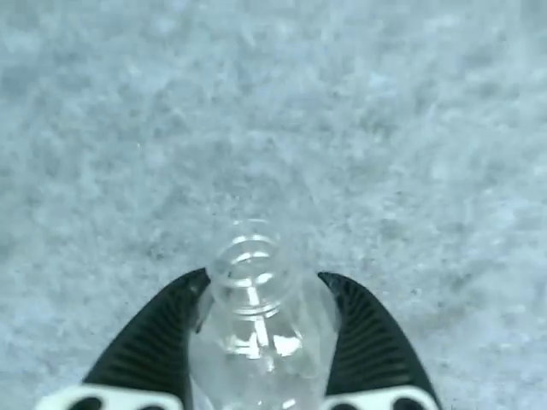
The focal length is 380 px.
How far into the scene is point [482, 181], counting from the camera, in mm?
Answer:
About 108 mm from the camera.
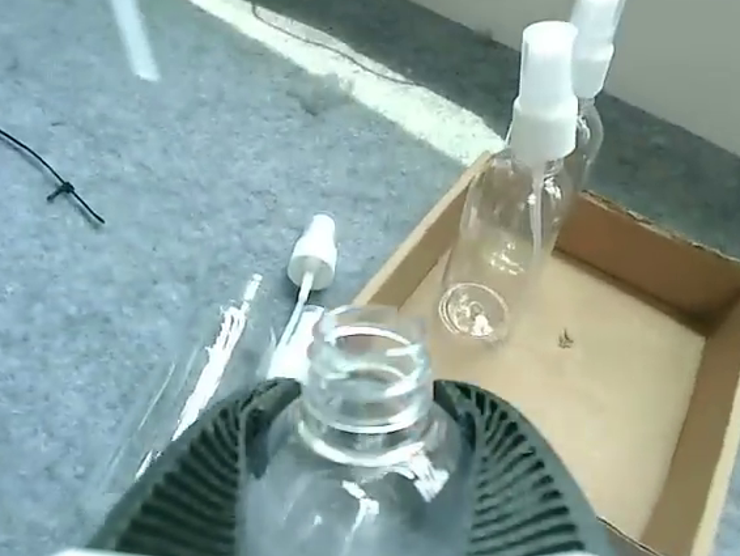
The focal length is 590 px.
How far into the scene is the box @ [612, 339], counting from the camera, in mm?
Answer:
About 292 mm from the camera.
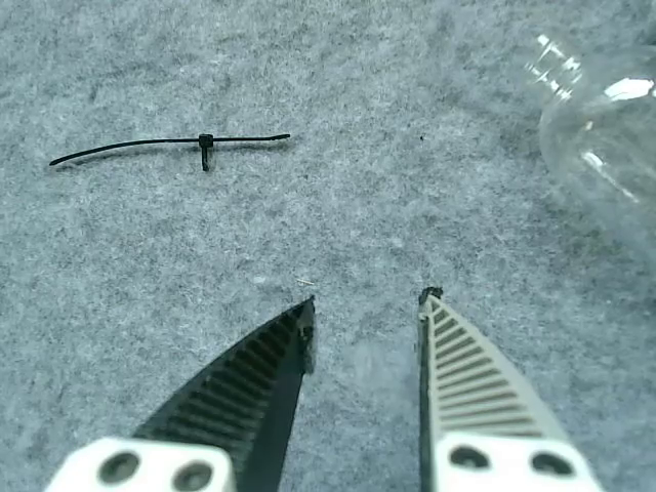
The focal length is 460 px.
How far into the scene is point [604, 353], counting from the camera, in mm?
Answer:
About 144 mm from the camera.
